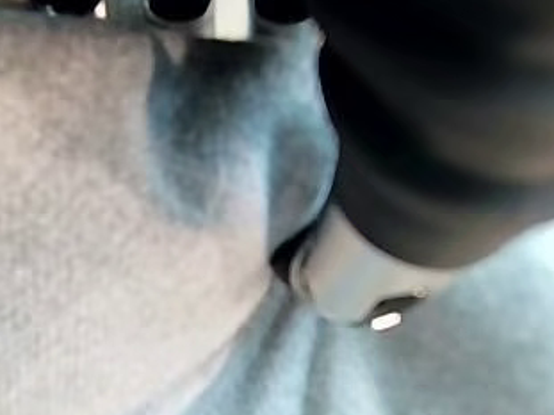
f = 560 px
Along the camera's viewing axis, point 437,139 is 6 centimetres out.
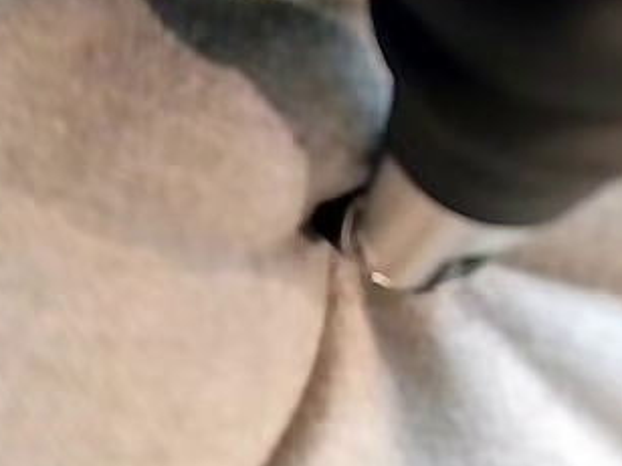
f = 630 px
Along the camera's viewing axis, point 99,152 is 10 centimetres out.
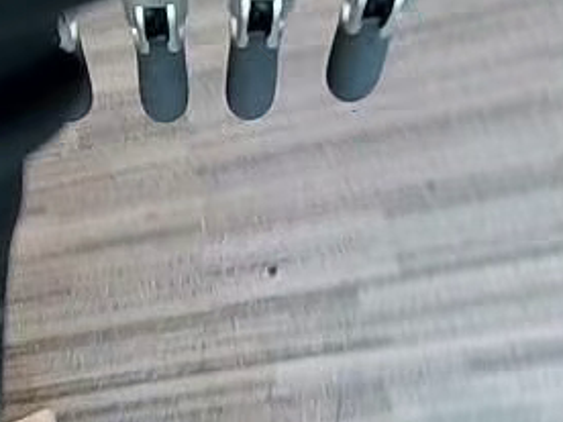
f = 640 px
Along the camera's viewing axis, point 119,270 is 66 centimetres out.
